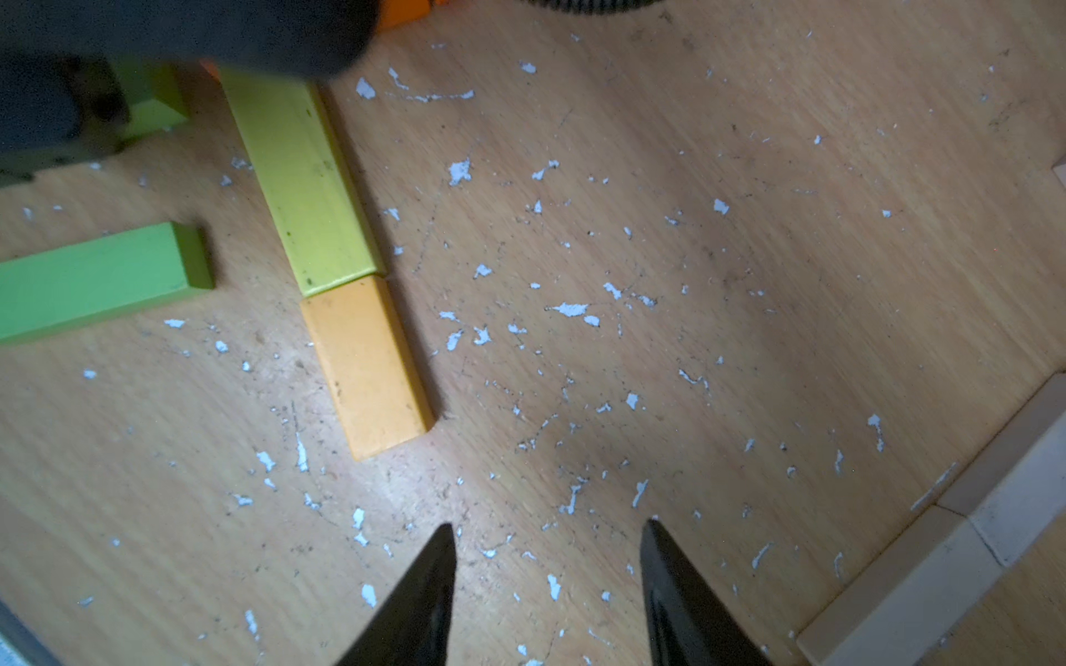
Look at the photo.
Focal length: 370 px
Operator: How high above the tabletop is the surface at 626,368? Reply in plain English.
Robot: Its height is 0.000 meters.
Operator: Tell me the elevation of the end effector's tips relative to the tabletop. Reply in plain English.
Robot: I'd estimate 0.063 meters.
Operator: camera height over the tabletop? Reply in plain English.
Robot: The camera is at 0.159 meters.
